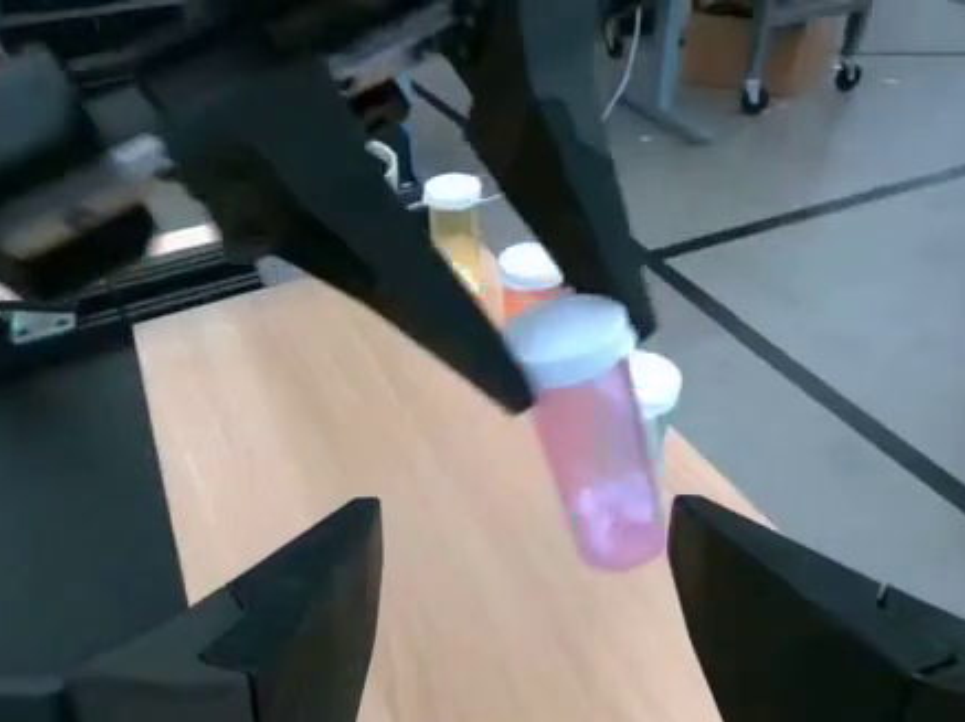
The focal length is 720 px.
Q: Would driving the gripper straight ahead bring it within 50 millimeters of the pink bottle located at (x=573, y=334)?
A: yep
Q: Toward the ribbed white cap located at (x=456, y=188) in the image: is the pink bottle moved up or down?
A: up
Q: Does a forward translation of 100 millimeters carry the gripper's fingertips past the point level with the ribbed white cap located at (x=456, y=188)?
A: nope
Q: Answer right or left: which side of the ribbed white cap located at (x=456, y=188) is the gripper on in the image?
A: right
Q: To be at the pink bottle, must the ribbed white cap located at (x=456, y=188) go farther from the camera or closer to it?
A: closer
